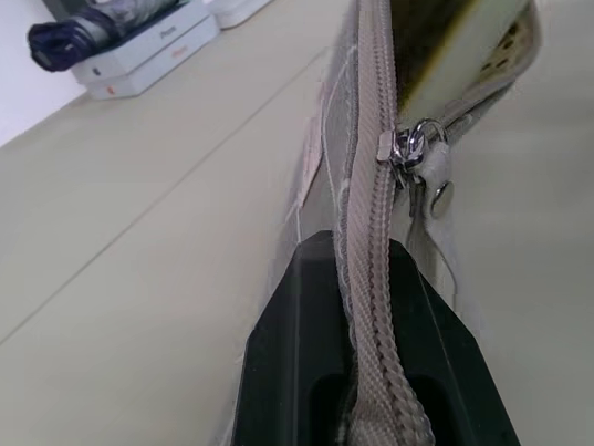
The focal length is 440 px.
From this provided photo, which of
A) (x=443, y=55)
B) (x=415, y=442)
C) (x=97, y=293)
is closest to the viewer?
(x=415, y=442)

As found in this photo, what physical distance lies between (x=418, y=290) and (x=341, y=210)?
17 millimetres

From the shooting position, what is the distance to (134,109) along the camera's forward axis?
48.7cm

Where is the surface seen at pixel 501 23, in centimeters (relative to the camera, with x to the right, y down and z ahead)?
(5.5, -5.3, 11.4)

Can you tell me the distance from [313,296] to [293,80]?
1.112ft

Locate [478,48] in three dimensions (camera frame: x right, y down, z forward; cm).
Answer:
(4.8, -4.6, 11.3)

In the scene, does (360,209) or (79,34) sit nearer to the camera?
(360,209)

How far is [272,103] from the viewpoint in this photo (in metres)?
0.358

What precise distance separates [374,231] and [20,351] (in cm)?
23.8

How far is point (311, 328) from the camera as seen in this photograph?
63 mm

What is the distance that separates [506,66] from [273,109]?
9.67 inches

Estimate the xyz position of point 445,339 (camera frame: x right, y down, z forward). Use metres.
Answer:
(0.021, 0.017, 0.063)

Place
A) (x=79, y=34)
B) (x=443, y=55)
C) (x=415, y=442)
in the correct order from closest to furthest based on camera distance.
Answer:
(x=415, y=442), (x=443, y=55), (x=79, y=34)

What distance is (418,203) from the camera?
0.286 feet

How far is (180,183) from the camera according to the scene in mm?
313

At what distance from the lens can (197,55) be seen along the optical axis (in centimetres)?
55.7

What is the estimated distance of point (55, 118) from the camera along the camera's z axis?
56.1 centimetres

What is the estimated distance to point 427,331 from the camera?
0.063 meters

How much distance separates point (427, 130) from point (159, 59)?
1.734 feet

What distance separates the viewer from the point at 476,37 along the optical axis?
111mm

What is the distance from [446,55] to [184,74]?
46.7 cm

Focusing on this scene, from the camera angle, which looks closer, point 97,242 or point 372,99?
point 372,99

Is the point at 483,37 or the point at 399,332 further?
the point at 483,37
